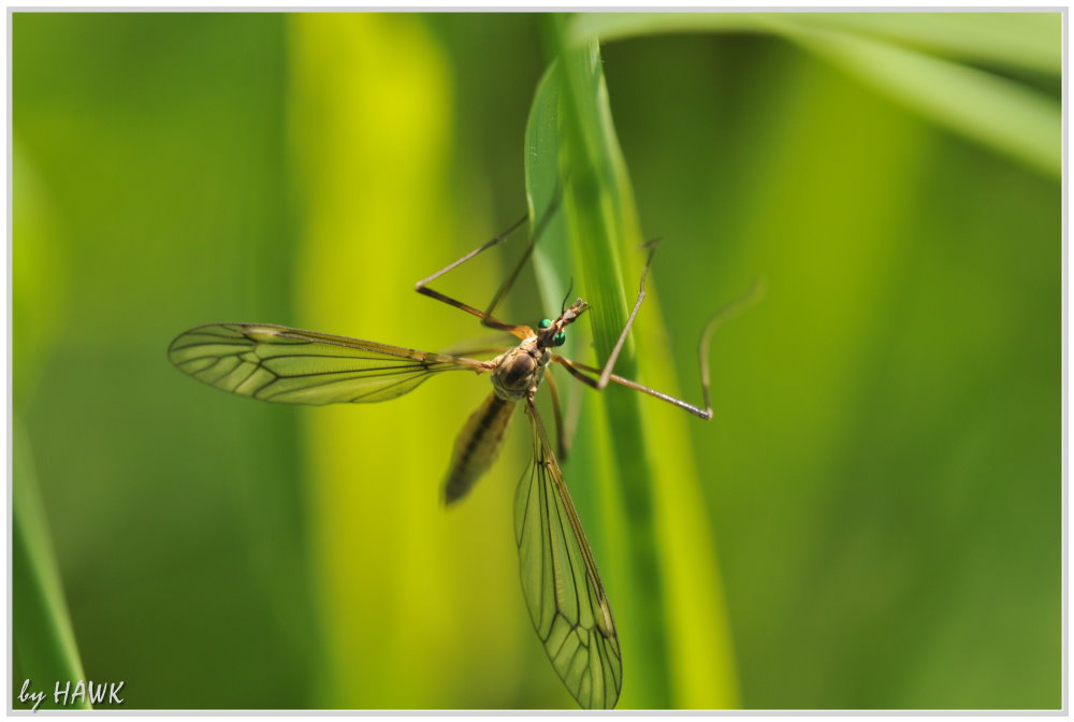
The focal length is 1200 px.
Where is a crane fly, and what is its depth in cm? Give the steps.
Location: (474, 449)
Endpoints: (207, 325), (620, 651)
Size in pixels = √((620 - 207)² + (651 - 325)²) = 526 px
Real size ≈ 2.9 cm
Depth = focal length · real size / size in pixels = 1200 · 2.9 / 526 = 6.6 cm
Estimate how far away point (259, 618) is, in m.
0.076
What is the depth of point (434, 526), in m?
0.072
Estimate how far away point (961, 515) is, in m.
0.078
